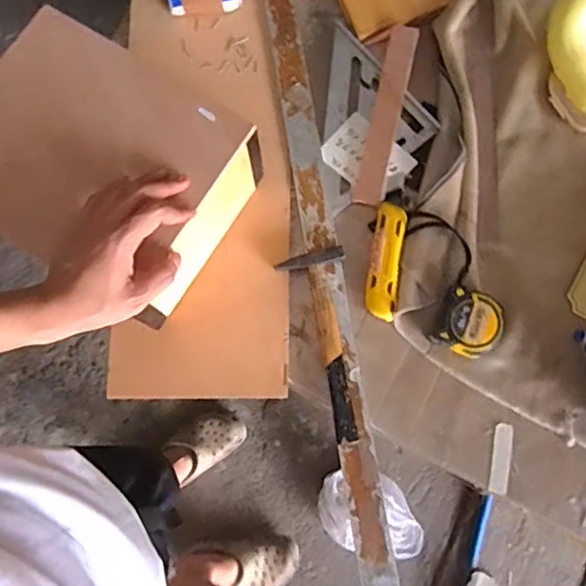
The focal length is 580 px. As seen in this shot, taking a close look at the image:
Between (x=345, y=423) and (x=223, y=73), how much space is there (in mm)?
428

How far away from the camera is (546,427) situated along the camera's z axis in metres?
0.616

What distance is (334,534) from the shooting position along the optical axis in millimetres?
1297

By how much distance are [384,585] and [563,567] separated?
0.938 metres

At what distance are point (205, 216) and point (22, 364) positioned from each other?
1.000m

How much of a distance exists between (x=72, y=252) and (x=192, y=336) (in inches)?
7.21

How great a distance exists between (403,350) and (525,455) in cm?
16.5

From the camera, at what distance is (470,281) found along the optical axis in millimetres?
628

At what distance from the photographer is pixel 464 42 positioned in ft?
2.246

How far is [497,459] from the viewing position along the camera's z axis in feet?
1.992

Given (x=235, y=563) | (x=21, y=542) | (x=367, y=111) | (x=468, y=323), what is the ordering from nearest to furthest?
(x=21, y=542) → (x=468, y=323) → (x=367, y=111) → (x=235, y=563)

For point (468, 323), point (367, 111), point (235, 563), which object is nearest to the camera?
point (468, 323)

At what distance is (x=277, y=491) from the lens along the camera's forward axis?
1.341 metres

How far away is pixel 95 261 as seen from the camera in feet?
1.555

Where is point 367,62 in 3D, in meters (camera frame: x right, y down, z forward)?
(0.089, -0.273, 0.686)

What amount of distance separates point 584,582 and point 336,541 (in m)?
0.561

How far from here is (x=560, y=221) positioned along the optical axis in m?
0.658

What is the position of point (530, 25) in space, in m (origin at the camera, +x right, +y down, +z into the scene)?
(0.286, -0.322, 0.696)

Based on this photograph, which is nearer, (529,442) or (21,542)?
(21,542)

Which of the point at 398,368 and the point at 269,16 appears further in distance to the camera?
the point at 269,16

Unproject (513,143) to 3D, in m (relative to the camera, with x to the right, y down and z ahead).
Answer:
(0.255, -0.172, 0.668)

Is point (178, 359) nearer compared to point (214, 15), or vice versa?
point (178, 359)

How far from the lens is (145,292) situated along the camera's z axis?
0.498 metres
